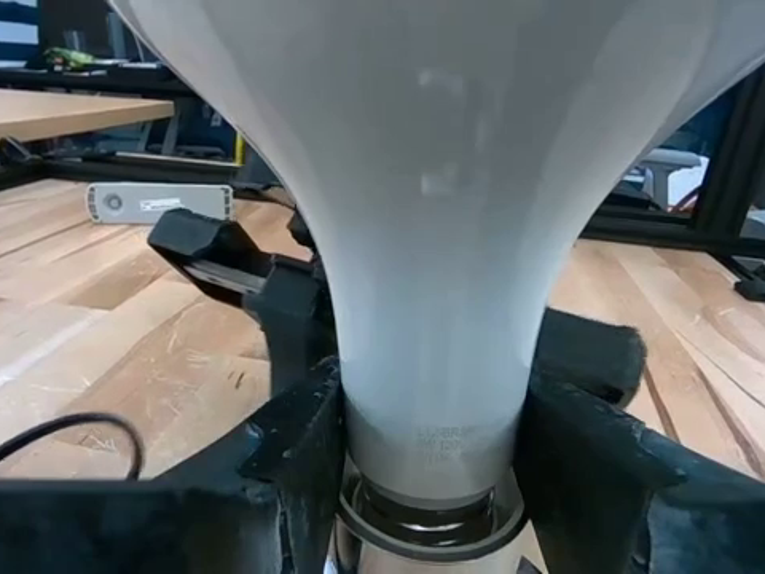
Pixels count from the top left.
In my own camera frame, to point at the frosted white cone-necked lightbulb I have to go up.
